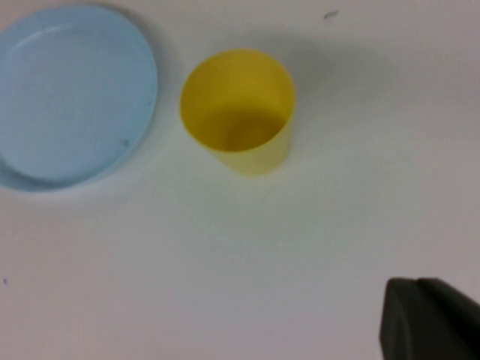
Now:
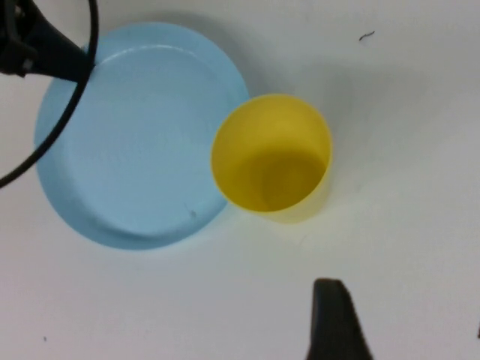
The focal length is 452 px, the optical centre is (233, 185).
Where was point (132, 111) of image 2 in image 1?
[99, 62]
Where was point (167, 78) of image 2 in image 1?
[137, 32]
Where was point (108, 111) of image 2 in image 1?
[74, 60]
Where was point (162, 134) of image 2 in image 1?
[129, 87]
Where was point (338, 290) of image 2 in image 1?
on the gripper
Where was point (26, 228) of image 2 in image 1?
out of view
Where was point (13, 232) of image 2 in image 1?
out of view
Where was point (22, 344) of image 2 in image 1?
out of view
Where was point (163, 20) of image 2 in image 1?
out of view
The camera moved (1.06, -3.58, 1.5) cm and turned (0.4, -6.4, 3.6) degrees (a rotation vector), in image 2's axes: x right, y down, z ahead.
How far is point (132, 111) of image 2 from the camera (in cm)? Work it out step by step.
In image 1: (99, 62)
Lens distortion: small
With the camera's turn undone = (99, 62) rotated by (-0.4, 6.4, -3.6) degrees = (145, 75)
Disparity in y = 75 − 111 = -36 px
Pixels from centre = 75 − 185 = -110 px
Depth = (focal length × move down − pixels from centre × move ahead) ÷ disparity = (452 × (-3.58) − (-110) × 1.5) ÷ (-36) = (-1618.16 − (-165)) ÷ (-36) = -1453.16 ÷ (-36) = 40.4 cm
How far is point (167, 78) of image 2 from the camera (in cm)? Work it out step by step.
In image 1: (137, 32)
Lens distortion: small
With the camera's turn undone = (137, 32) rotated by (-0.4, 6.4, -3.6) degrees = (180, 43)
Disparity in y = 43 − 78 = -35 px
Pixels from centre = 43 − 185 = -142 px
Depth = (focal length × move down − pixels from centre × move ahead) ÷ disparity = (452 × (-3.58) − (-142) × 1.5) ÷ (-35) = (-1618.16 − (-213)) ÷ (-35) = -1405.16 ÷ (-35) = 40.1 cm
